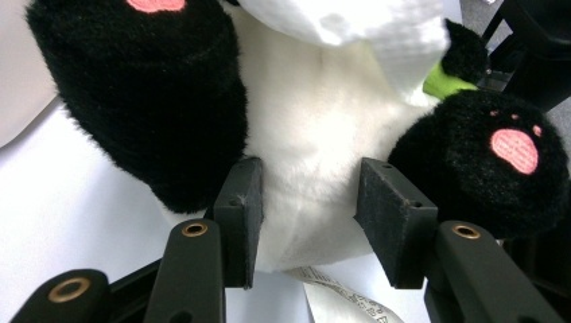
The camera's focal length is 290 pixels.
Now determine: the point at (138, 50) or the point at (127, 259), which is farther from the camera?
The point at (127, 259) is further.
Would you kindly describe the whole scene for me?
A soft black and white plush toy lies on a white surface, with the two black fingers of a gripper on either side of its body. Its black limbs have pink pads, and a bit of bright green shows near the upper right. A white tag with small print sticks out at the bottom, and something dark stands over a grey floor in the top right corner.
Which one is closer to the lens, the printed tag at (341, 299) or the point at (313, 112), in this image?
That's the point at (313, 112).
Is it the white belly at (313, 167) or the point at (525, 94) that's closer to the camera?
The white belly at (313, 167) is the nearer one.
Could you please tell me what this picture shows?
A black gripper is closing around the white body of a plush toy with black limbs and pink paw pads.
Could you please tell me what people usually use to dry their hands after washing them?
A towel
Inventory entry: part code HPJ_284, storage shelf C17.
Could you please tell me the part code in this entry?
HPJ_284
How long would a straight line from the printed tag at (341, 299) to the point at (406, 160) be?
approx 0.100 m
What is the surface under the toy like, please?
It is a plain white surface.
